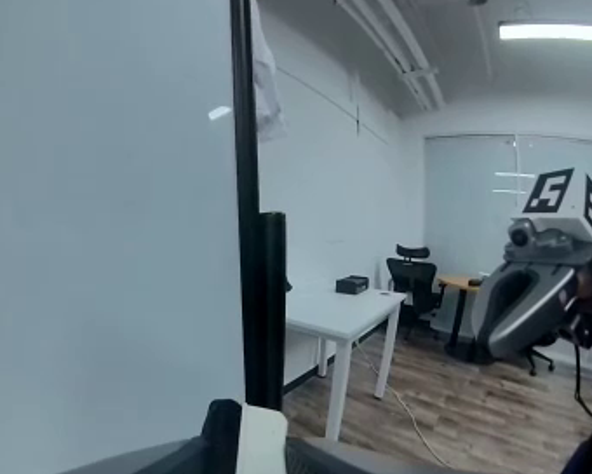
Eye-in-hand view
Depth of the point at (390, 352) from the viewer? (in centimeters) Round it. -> 168cm.
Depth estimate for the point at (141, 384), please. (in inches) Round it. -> 5in.
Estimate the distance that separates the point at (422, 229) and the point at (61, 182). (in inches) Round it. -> 145in.
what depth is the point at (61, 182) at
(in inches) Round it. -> 4in.
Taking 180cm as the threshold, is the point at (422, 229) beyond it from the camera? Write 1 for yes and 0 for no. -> 1
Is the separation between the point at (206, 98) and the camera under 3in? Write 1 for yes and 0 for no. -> 0
